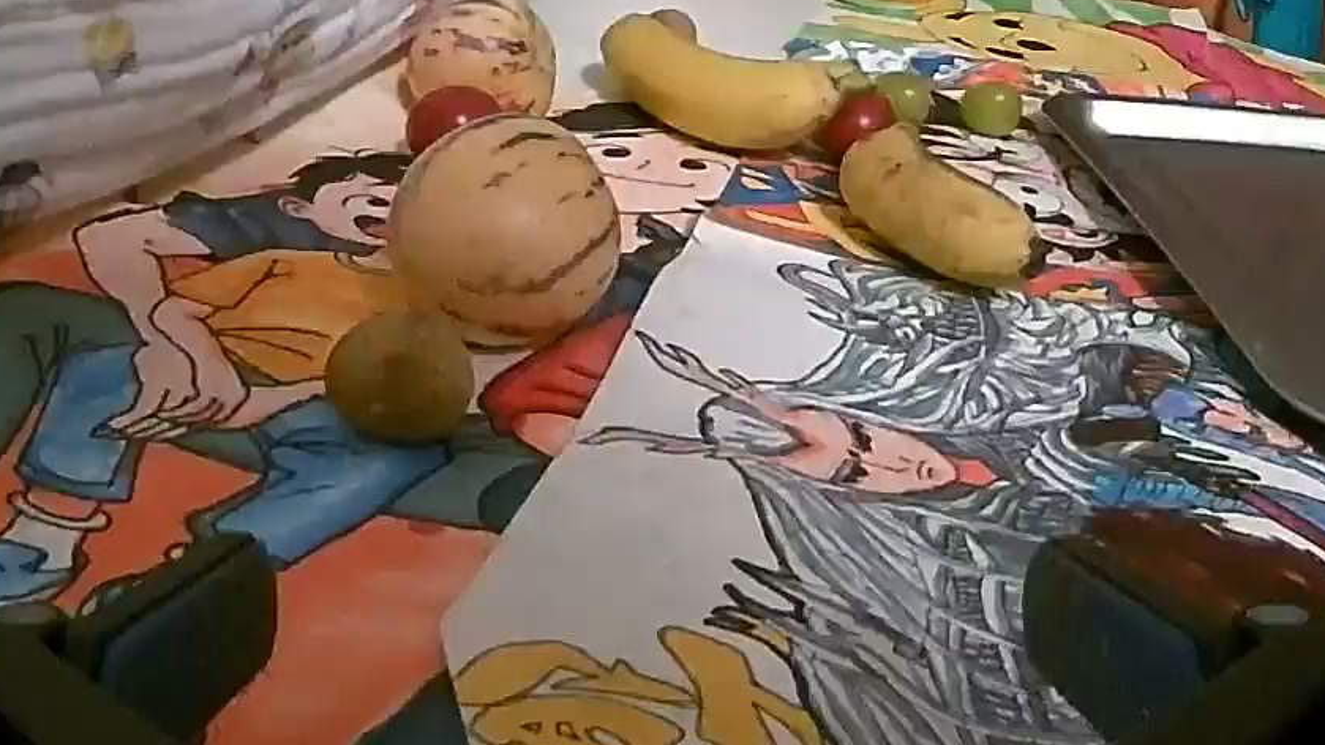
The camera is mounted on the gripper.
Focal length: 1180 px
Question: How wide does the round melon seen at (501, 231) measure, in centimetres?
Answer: My estimate is 4.9 centimetres.

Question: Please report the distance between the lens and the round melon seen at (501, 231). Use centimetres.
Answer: 24.6 centimetres.

